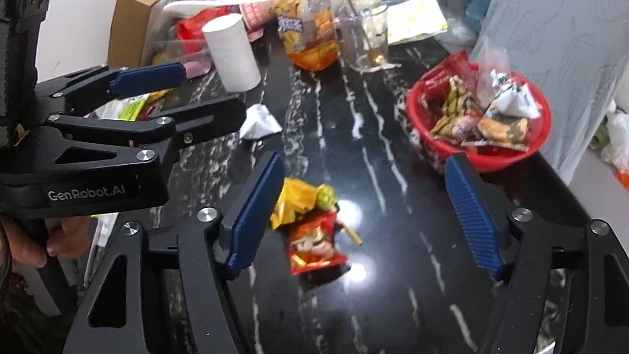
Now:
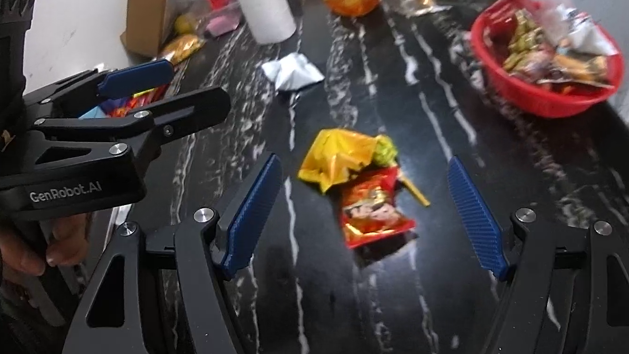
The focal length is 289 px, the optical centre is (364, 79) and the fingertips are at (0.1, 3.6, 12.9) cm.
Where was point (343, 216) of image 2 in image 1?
[290, 249]
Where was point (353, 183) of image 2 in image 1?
[299, 223]
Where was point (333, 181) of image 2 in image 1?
[282, 221]
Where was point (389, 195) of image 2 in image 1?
[328, 234]
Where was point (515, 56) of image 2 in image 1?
[445, 119]
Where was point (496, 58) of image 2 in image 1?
[431, 119]
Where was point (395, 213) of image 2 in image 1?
[331, 249]
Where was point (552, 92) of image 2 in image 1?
[473, 153]
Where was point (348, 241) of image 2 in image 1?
[293, 269]
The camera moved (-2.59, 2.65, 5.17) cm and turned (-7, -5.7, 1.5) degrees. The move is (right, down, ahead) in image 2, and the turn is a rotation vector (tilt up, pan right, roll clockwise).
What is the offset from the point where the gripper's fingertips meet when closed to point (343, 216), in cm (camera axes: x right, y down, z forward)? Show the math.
In image 1: (290, 249)
Lens distortion: too large to triangulate
Depth by eye ~ 21.0 cm
Right of the camera ~ -1.7 cm
Down from the camera ~ 10.8 cm
From the fingertips = (right, down, depth) - fingertips = (-1.7, 10.8, 21.0) - (0.1, 3.6, 12.9) = (-1.8, 7.2, 8.1) cm
Would closing now pinch that exact spot? no
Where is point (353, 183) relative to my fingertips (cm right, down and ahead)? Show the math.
In image 1: (299, 223)
Lens distortion: too large to triangulate
Depth by eye ~ 23.3 cm
Right of the camera ~ -0.9 cm
Down from the camera ~ 8.8 cm
From the fingertips = (right, down, depth) - fingertips = (-0.9, 8.8, 23.3) - (0.1, 3.6, 12.9) = (-1.0, 5.2, 10.4) cm
Would closing now pinch that exact spot? no
